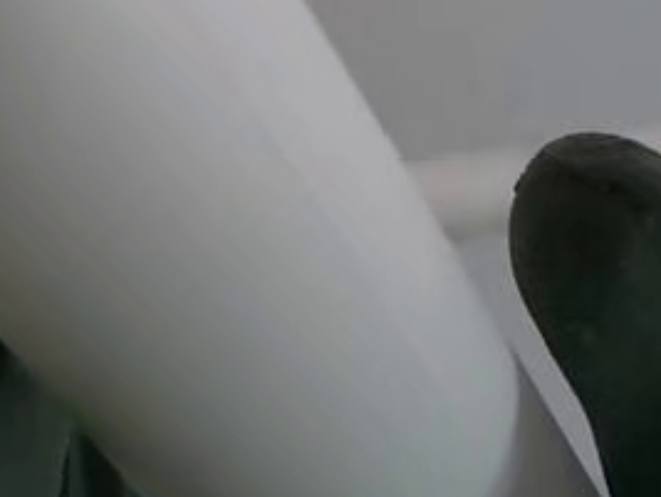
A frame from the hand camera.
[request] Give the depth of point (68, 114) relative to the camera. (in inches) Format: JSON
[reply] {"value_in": 2.2}
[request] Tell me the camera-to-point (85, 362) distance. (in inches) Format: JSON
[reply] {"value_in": 2.5}
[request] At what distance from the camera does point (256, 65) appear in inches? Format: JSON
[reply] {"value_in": 2.3}
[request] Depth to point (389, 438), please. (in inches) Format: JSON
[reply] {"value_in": 2.7}
